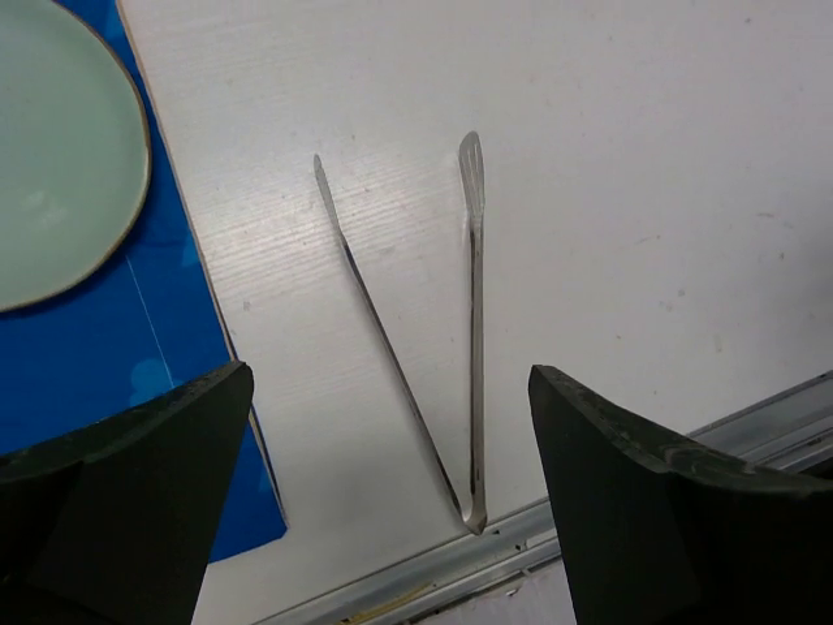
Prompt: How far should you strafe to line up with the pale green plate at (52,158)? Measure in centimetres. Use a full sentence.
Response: The left/right gap between the gripper fingers and the pale green plate at (52,158) measures 22 cm to the left.

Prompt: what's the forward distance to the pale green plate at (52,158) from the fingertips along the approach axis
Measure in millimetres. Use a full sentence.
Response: Moving straight along its axis, the tool tip reaches the level of the pale green plate at (52,158) after 192 mm.

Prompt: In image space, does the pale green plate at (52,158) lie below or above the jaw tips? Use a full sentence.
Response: In the picture, the pale green plate at (52,158) is above the jaw tips.

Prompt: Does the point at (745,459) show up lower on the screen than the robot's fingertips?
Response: Yes.

